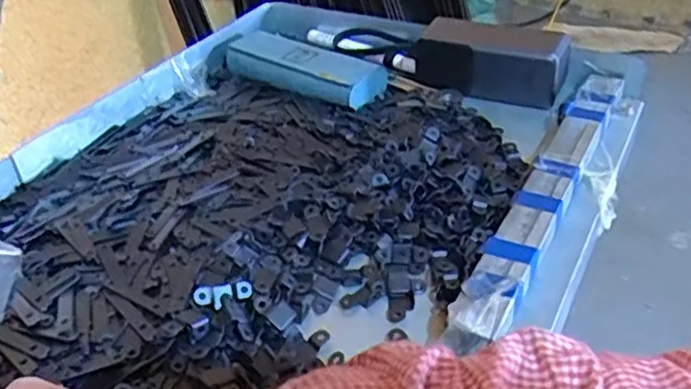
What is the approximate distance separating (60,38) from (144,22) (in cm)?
23.8

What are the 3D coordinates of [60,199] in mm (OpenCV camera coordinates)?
(-209, 4, 499)

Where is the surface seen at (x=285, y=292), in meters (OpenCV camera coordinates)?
(-0.037, 0.060, 0.417)

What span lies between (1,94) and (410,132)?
1.049 metres

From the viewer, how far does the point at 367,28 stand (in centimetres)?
68.8

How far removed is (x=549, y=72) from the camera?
0.573 meters

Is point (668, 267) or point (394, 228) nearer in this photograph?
point (394, 228)

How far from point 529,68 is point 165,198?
1.049 ft

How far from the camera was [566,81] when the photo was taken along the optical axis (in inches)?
23.82

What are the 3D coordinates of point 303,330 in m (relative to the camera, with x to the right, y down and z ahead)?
(-0.025, 0.082, 0.408)

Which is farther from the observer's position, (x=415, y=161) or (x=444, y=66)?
(x=444, y=66)

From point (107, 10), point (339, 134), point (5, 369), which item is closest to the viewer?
point (5, 369)

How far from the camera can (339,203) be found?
47.3 cm

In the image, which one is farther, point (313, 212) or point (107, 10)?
point (107, 10)

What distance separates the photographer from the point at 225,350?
0.385m

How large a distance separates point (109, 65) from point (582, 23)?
1612 mm

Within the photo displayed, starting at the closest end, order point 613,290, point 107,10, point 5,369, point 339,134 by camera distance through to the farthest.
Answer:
1. point 5,369
2. point 339,134
3. point 107,10
4. point 613,290

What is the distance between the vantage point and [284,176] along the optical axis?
0.510m

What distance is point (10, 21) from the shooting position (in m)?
1.234

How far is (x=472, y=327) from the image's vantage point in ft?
1.215

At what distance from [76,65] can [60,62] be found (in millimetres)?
39

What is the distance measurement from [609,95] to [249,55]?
13.07 inches

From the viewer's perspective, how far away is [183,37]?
1590 mm
